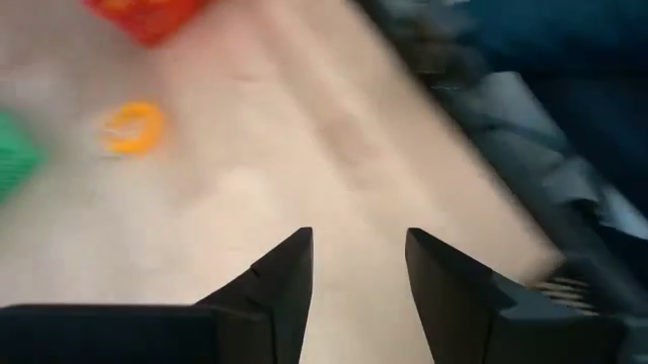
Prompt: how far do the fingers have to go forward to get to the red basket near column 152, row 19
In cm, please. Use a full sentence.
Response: Along the gripper's pointing direction, the red basket near column 152, row 19 lies ahead of the fingertips by 29.8cm.

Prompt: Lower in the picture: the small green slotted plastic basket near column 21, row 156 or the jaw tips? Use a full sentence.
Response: In the picture, the jaw tips appear lower than the small green slotted plastic basket near column 21, row 156.

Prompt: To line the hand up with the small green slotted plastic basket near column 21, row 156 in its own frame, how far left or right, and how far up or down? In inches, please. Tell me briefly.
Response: Move 11.5in to the left and 0.8in down.

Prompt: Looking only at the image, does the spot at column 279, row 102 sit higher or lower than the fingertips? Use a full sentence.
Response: The spot at column 279, row 102 is higher in the image.

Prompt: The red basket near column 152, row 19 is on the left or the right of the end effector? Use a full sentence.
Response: Relative to my fingers, the red basket near column 152, row 19 is on my left.

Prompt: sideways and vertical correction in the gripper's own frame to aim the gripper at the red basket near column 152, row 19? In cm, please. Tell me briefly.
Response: You'd move 20.2cm to the left and 10.5cm up.

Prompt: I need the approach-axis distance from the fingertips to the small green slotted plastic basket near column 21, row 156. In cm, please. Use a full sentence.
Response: Along where the gripper points, the separation between its tips and the small green slotted plastic basket near column 21, row 156 is 19.2cm.

